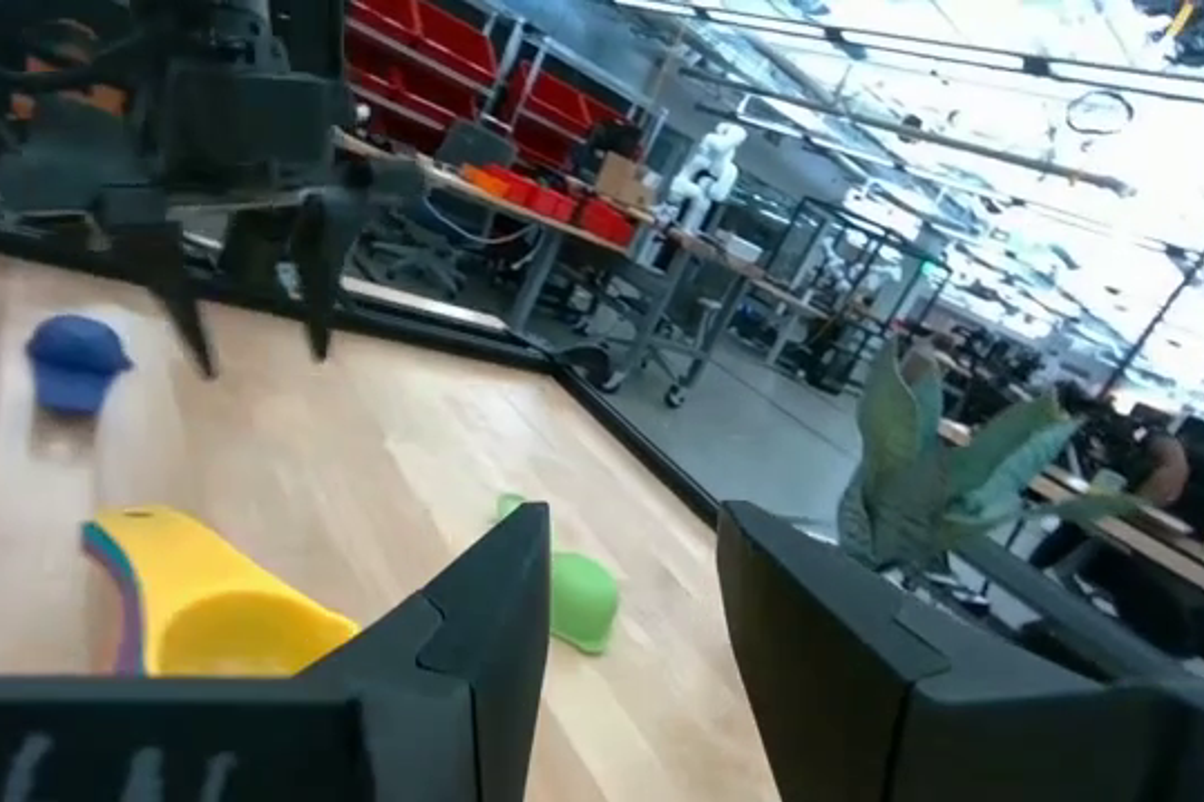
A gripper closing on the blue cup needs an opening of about 2.1 in.
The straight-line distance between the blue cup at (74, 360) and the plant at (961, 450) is 21.8 in.
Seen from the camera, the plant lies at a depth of 17.9 in.
